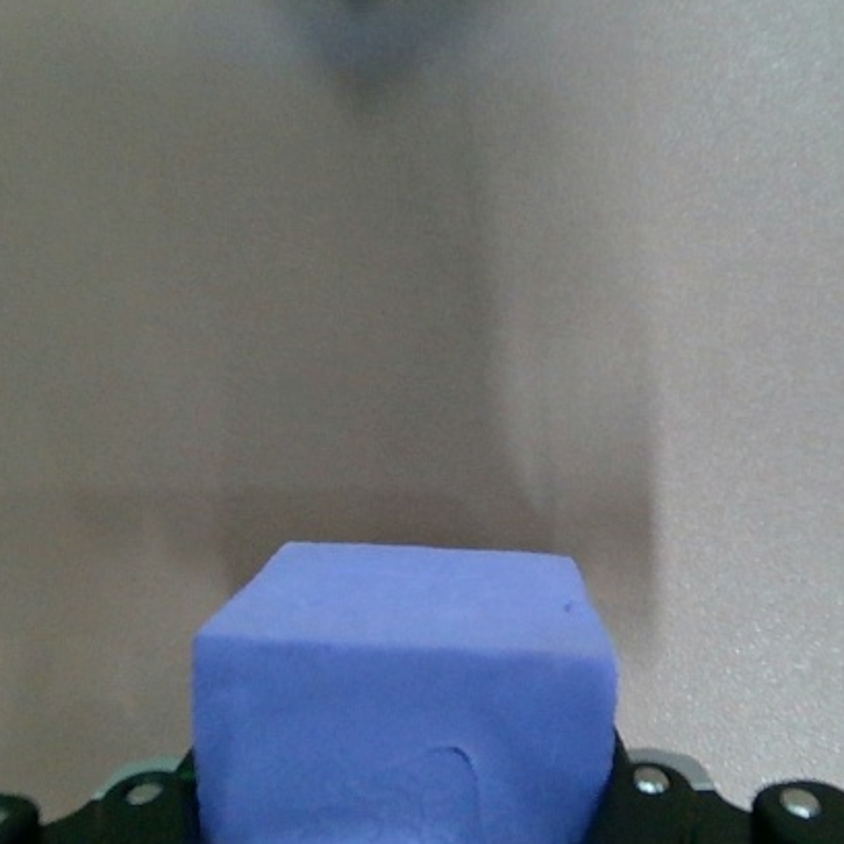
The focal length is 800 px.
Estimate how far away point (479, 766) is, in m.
0.115
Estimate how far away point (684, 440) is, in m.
0.172
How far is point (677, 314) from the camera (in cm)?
17.2
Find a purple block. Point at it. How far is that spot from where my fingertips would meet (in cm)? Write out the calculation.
Where the fingertips would meet: pixel (418, 702), depth ≈ 16.4 cm
Purple block: pixel (405, 702), depth ≈ 11.5 cm
Forward = object depth − fingertip depth = 11.5 − 16.4 = -4.9 cm
Right of the fingertips ≈ 0.1 cm
Down from the fingertips ≈ -1.8 cm
Total distance = √(forward² + right² + down²) = √((-4.9)² + 0.1² + (-1.8)²) = 5.2 cm
